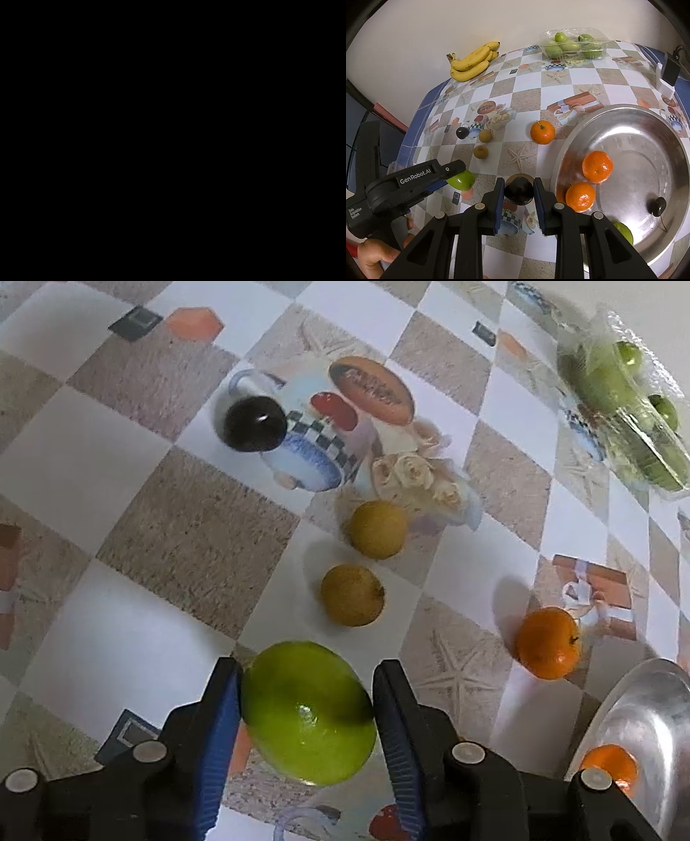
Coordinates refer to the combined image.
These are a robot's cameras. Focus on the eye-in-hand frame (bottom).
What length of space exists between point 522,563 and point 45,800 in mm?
241

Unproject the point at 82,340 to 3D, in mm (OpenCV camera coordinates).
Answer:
(-130, -113, 172)

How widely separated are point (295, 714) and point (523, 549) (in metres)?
0.182

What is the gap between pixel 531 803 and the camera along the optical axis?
7.0 cm

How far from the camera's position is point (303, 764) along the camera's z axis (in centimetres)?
10.9

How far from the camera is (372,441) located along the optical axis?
0.218m

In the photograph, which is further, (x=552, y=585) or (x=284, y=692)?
(x=552, y=585)

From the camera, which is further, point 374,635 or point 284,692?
point 374,635

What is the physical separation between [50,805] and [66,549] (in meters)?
0.117

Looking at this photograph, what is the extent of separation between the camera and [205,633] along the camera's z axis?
16.2 centimetres

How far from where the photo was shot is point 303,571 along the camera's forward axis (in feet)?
0.609

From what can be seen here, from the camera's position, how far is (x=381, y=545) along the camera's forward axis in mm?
187

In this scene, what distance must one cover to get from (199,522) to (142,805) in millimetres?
130

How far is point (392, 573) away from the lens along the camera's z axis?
0.664 ft

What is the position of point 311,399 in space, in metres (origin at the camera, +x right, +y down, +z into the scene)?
(-0.016, -0.082, 0.211)

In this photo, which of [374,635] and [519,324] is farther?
[519,324]

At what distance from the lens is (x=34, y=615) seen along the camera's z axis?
13.6 centimetres

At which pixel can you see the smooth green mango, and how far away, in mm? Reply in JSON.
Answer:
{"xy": [308, 712], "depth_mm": 109}
